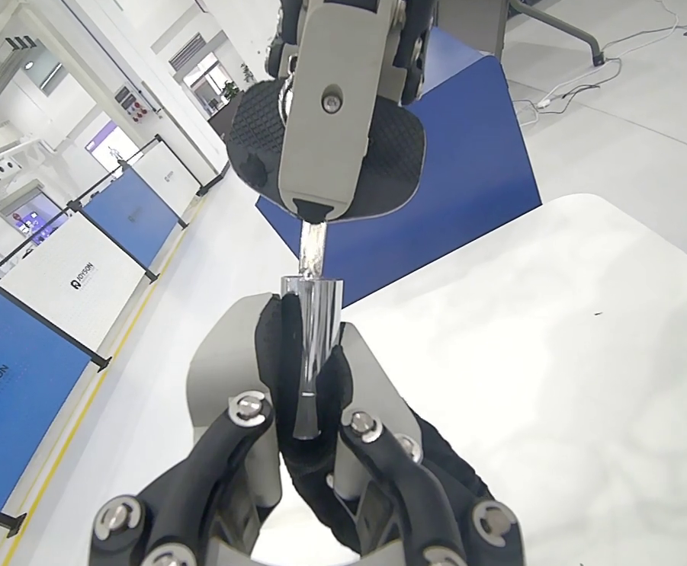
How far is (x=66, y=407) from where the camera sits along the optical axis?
260.3 centimetres

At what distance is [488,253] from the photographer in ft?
1.866

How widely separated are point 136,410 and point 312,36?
8.531 ft

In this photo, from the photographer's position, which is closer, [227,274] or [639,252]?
[639,252]

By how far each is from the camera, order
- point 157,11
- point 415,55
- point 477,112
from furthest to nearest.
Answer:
point 157,11, point 477,112, point 415,55

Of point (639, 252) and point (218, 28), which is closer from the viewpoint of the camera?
point (639, 252)

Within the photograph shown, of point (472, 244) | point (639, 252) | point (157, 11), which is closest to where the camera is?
point (639, 252)

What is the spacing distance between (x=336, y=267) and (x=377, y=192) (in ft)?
1.899

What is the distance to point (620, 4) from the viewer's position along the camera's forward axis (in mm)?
2575

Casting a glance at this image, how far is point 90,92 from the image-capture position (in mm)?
4696

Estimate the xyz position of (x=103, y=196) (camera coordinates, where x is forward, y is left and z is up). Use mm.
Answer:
(4146, 2813, 1041)

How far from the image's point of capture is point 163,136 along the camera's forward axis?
5675 millimetres

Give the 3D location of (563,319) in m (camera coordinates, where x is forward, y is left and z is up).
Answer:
(0.421, -0.245, -0.041)

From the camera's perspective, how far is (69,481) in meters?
1.941

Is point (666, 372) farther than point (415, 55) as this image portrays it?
Yes

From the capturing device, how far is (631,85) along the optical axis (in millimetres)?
1840

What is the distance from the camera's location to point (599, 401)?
0.335m

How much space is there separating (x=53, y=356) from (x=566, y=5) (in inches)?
195.50

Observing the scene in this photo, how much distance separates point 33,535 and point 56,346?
1540 mm

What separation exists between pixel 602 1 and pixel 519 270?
339.1cm

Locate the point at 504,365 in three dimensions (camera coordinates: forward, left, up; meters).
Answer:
(0.414, -0.180, -0.092)

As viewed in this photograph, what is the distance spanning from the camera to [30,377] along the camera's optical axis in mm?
2472

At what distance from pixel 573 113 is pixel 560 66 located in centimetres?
65.0
